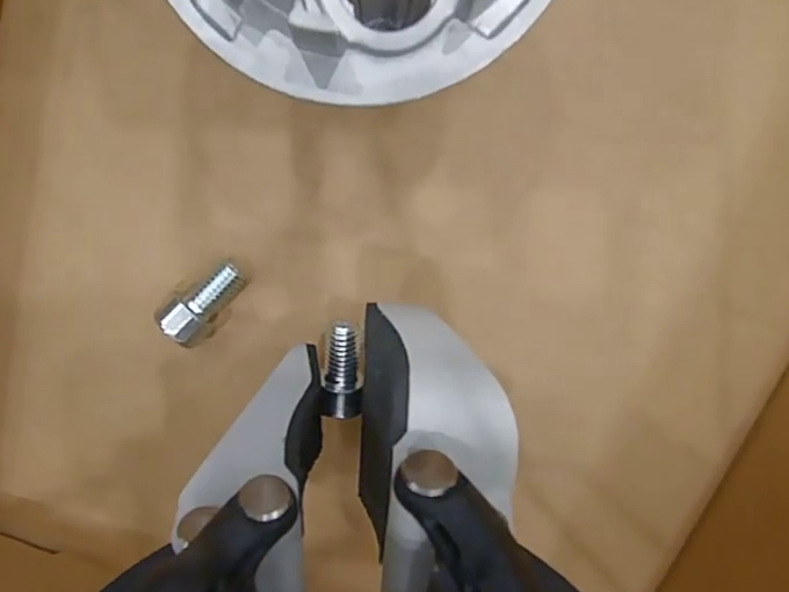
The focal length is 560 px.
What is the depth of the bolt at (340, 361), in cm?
11.9
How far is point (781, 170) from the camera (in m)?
0.14
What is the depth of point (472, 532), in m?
0.08
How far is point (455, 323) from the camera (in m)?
0.15
